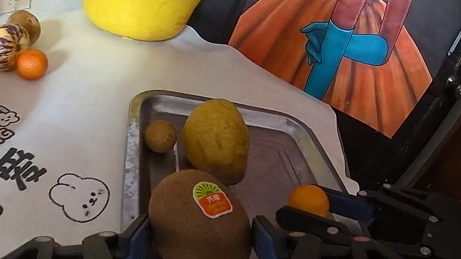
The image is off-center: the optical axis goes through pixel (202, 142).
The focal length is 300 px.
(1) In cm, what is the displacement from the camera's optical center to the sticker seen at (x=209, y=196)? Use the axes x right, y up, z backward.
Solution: (0.4, -2.2, -14.0)
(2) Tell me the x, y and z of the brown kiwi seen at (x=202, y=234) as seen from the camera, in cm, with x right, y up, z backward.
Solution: (0.1, -3.7, -12.7)
